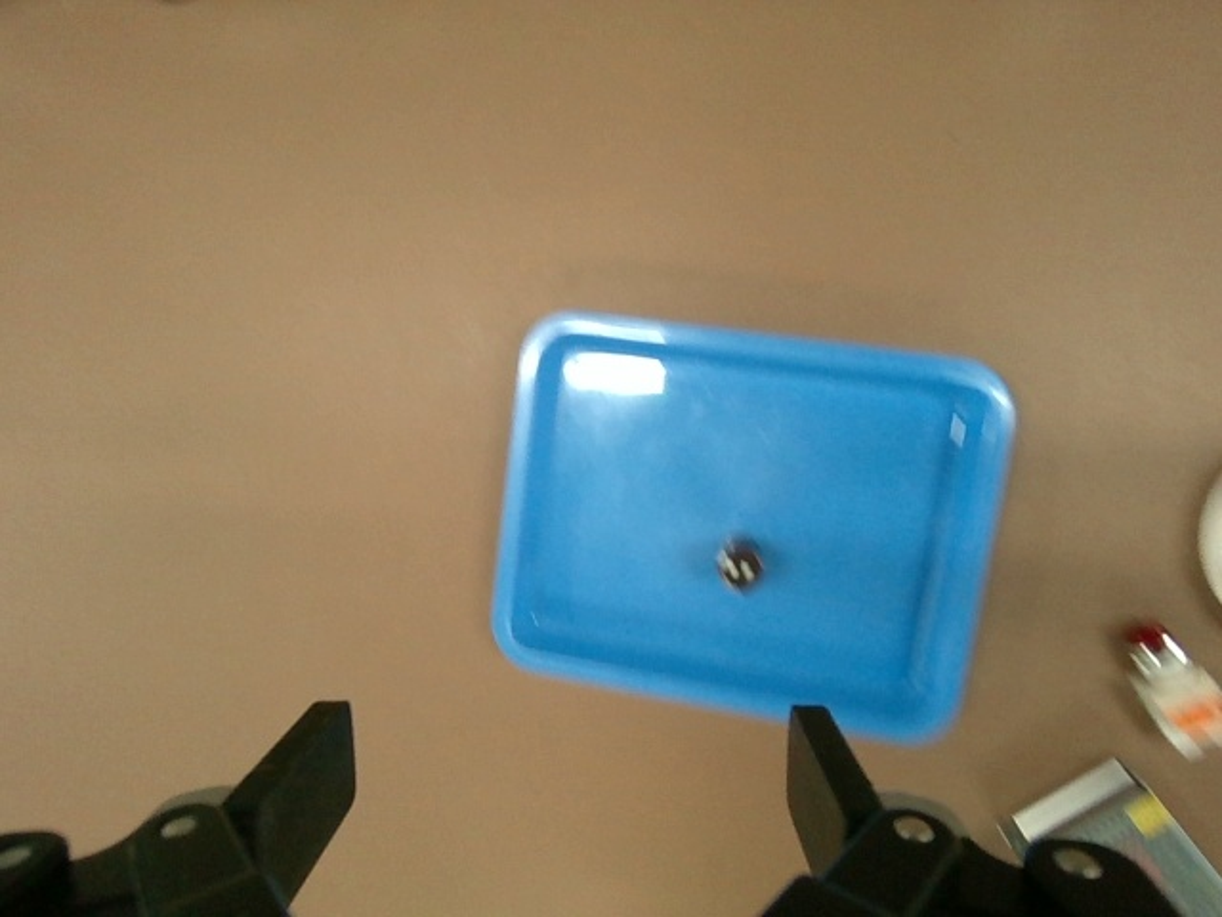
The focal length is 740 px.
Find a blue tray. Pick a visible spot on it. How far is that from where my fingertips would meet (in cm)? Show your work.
Where the fingertips would meet: at (570, 746), depth: about 16.4 cm
Blue tray: at (669, 444), depth: about 54.7 cm
Ahead = object depth - fingertip depth = 54.7 - 16.4 = 38.3 cm
Right of the fingertips: about 4.9 cm
Down from the fingertips: about -7.9 cm
Total distance = sqrt(ahead^2 + right^2 + down^2) = sqrt(38.3^2 + 4.9^2 + (-7.9)^2) = 39.4 cm
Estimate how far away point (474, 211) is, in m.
0.556
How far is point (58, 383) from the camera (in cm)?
62.8
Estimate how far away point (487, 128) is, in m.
0.548
